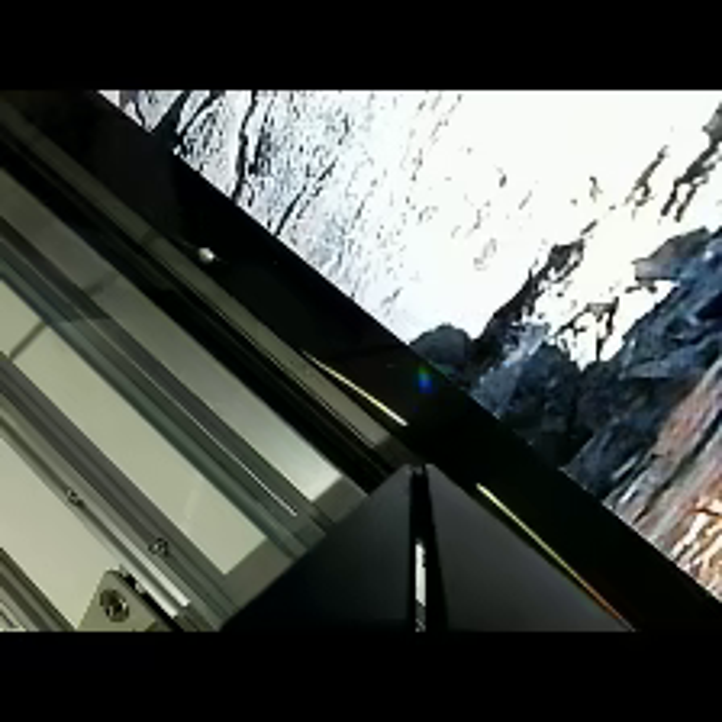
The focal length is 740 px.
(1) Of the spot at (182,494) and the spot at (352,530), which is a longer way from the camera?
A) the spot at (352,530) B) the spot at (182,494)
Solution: B)
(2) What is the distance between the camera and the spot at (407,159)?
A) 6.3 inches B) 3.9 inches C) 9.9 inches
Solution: C)
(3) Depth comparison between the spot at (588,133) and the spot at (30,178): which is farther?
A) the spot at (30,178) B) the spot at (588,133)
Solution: A)
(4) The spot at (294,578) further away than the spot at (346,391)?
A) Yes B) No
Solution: B)
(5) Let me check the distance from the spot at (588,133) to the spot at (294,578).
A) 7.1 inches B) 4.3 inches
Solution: A)
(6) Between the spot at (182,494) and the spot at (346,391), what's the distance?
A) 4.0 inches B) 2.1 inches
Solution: A)
